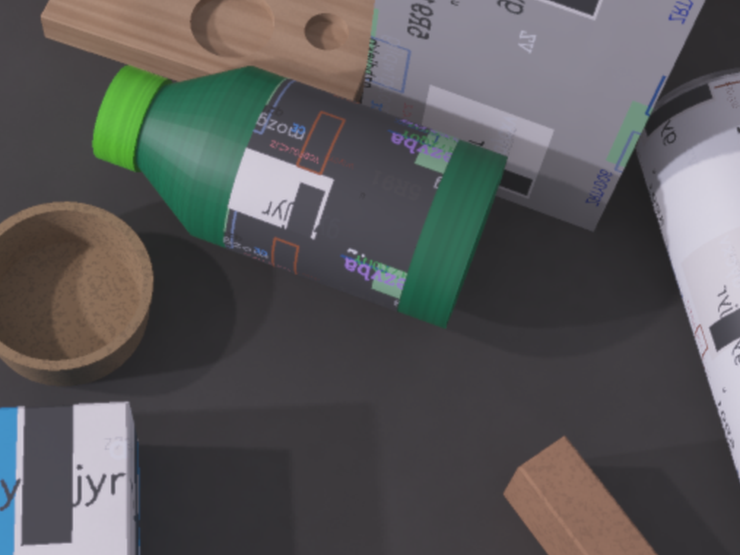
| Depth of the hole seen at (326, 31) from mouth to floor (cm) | 0.5 centimeters |
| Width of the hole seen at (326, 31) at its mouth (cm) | 1.5 centimeters |
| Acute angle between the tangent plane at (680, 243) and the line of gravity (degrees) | 9° |
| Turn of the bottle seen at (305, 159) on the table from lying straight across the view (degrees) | 20° |
